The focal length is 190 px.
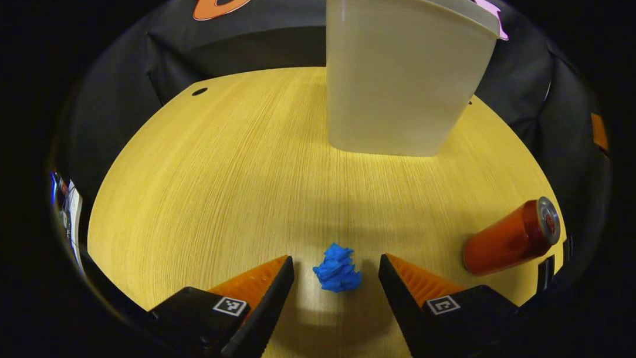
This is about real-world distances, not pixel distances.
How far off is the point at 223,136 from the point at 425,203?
0.968 ft

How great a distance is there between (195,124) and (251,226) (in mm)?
270

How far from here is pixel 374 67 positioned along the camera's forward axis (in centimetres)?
13.2

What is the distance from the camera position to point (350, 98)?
0.166 m

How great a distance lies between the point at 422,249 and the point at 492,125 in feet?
1.367

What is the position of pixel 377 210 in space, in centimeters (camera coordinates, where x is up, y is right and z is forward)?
(-3.5, 5.8, 17.6)

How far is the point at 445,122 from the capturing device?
0.169 meters

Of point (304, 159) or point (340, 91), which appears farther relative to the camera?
point (304, 159)

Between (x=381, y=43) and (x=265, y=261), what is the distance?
0.233 m

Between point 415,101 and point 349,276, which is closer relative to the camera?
point 349,276

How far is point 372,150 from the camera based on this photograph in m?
0.222

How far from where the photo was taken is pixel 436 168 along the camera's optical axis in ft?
0.680

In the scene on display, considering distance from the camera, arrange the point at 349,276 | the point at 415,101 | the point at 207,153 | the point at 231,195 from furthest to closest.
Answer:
the point at 207,153 → the point at 231,195 → the point at 415,101 → the point at 349,276

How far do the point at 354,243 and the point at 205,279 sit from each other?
0.152 m

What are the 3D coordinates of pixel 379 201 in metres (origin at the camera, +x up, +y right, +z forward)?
(-0.025, 0.062, 0.183)

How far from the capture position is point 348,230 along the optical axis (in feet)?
0.540

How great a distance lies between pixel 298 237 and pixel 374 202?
0.277 feet

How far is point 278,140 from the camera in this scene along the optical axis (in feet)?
0.815

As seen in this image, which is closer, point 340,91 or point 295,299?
point 295,299

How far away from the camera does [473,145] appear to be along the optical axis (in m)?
0.235

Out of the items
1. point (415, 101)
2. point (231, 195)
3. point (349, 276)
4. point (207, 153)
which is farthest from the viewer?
point (207, 153)

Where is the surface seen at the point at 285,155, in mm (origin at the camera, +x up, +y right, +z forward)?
(33, -41, 229)

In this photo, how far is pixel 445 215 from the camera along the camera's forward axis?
16.4 cm
